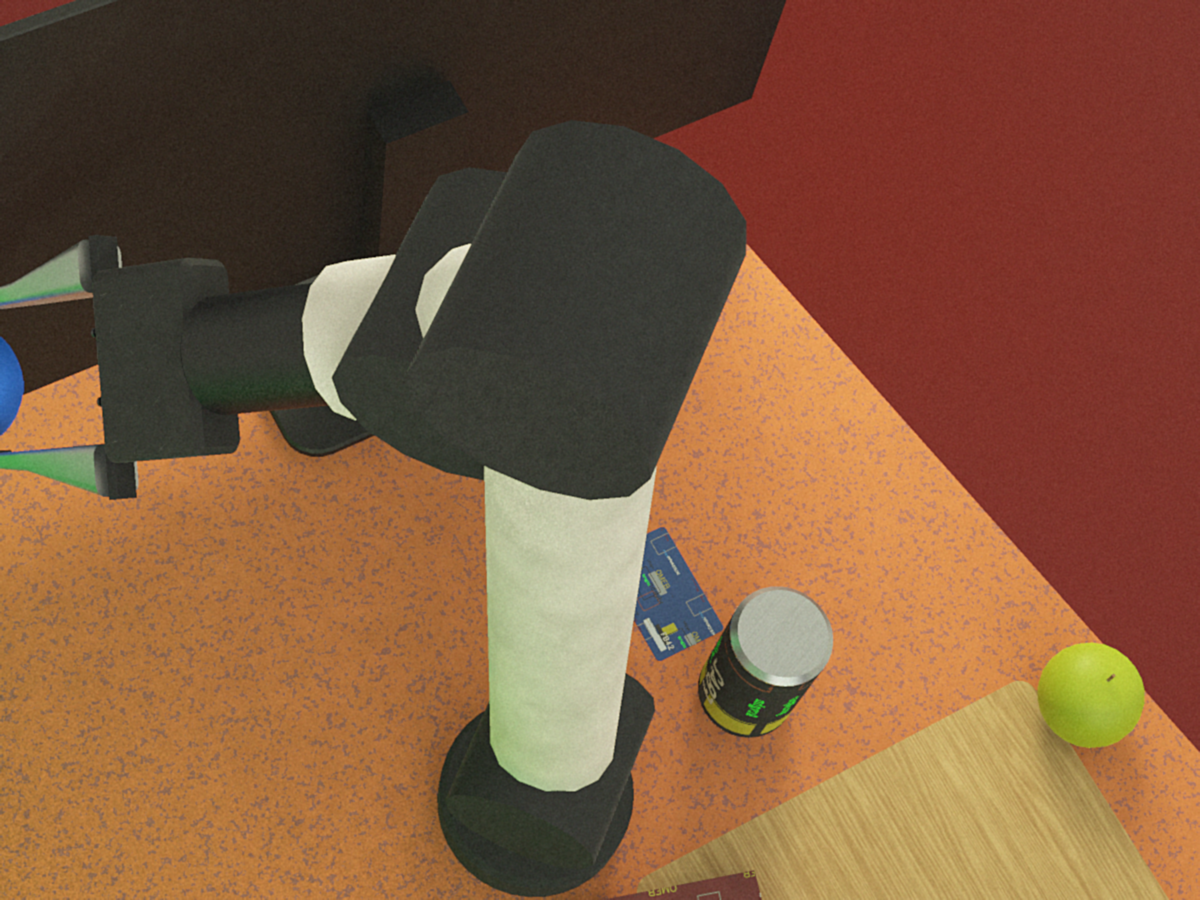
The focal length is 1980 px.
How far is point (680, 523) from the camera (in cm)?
139.8
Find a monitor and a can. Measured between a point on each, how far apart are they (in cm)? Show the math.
Monitor: pixel (311, 129), depth ≈ 116.2 cm
Can: pixel (764, 661), depth ≈ 123.2 cm
Offset across the image ≈ 41.9 cm
Depth offset = 123.2 − 116.2 = 7.0 cm
Straight-line distance = √(offset across the image² + depth offset²) = √(41.9² + 7.0²) = 42.5 cm
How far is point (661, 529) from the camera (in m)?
1.393
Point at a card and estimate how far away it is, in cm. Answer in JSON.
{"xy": [671, 600], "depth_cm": 137.1}
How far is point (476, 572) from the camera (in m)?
1.361
